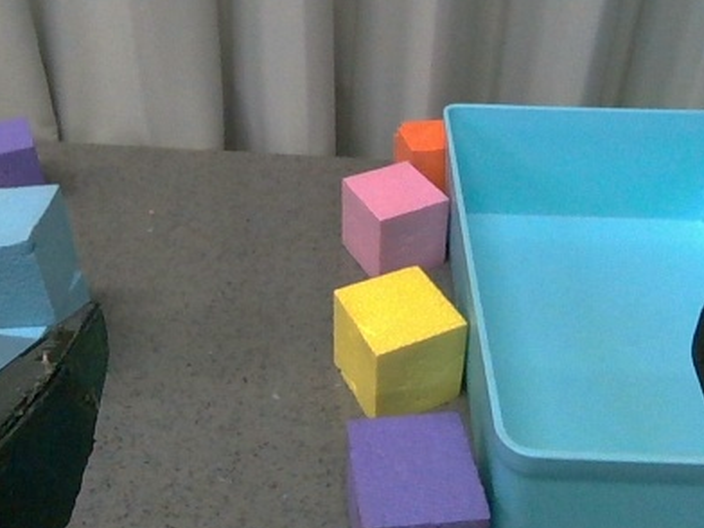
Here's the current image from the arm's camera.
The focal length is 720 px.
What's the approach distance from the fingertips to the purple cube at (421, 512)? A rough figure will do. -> 12 cm
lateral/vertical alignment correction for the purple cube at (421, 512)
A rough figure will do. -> 3 cm right, then 22 cm down
